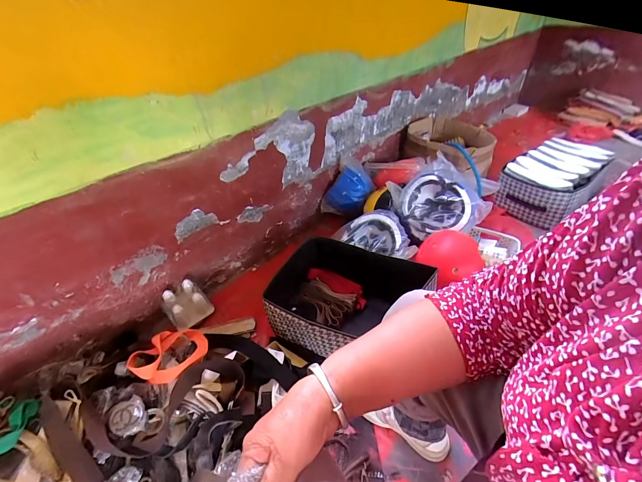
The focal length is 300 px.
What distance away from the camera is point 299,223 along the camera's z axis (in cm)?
127.3

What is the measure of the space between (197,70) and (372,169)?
2.466ft

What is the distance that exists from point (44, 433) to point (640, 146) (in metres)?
2.873

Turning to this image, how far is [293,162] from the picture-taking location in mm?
1104

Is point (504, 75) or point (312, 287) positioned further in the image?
point (504, 75)

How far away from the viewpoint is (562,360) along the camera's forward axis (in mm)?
215

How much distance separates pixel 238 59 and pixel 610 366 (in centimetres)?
110.6

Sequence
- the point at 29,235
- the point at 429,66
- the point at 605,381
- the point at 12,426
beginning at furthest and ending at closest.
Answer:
the point at 429,66
the point at 29,235
the point at 12,426
the point at 605,381

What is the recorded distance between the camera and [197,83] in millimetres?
1158

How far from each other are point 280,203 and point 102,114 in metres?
0.602

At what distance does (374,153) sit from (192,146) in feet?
2.818

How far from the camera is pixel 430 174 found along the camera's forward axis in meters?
1.078

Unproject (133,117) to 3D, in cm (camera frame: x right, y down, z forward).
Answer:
(-43.7, -28.7, 70.6)

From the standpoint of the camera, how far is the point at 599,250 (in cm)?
20.1

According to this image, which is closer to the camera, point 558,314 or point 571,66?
point 558,314

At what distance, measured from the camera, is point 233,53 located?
92.2 cm

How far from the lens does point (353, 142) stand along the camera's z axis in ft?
4.236

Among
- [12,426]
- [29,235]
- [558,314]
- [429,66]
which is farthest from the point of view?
[429,66]

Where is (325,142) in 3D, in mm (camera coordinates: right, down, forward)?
(17, -377, 1156)

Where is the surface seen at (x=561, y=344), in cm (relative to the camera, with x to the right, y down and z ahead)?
(18.2, 7.8, 22.9)

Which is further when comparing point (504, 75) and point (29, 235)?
point (504, 75)

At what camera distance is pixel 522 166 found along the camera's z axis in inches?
48.90

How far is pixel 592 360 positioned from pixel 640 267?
0.209ft
